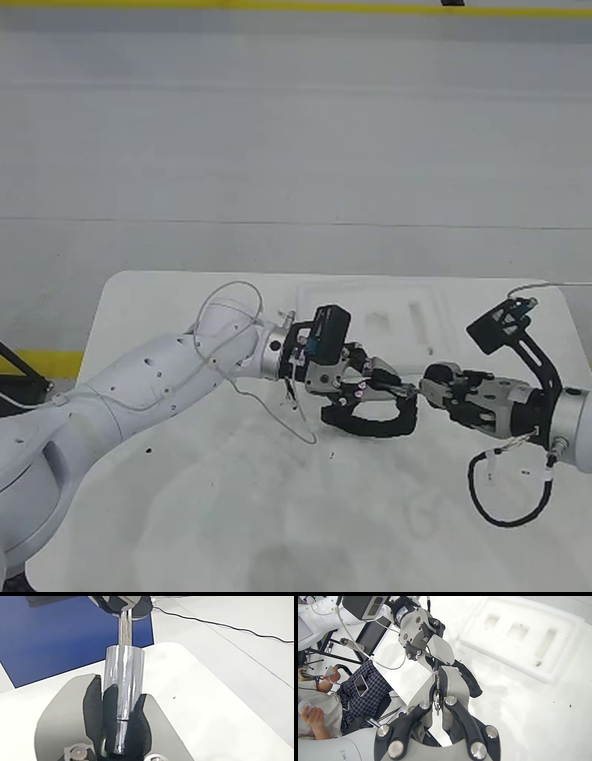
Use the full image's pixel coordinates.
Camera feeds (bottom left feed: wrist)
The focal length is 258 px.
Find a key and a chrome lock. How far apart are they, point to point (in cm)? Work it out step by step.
Key: at (125, 628), depth ≈ 12.8 cm
Chrome lock: at (125, 671), depth ≈ 12.2 cm
Gap in the image plane ≈ 2.2 cm
Depth gap = 12.8 - 12.2 = 0.6 cm
Total distance = sqrt(gap in the image plane^2 + depth gap^2) = sqrt(2.2^2 + 0.6^2) = 2.3 cm
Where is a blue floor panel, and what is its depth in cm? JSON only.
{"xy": [17, 596], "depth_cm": 56.0}
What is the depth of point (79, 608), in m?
0.59
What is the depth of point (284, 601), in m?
1.99
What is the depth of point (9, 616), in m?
0.58
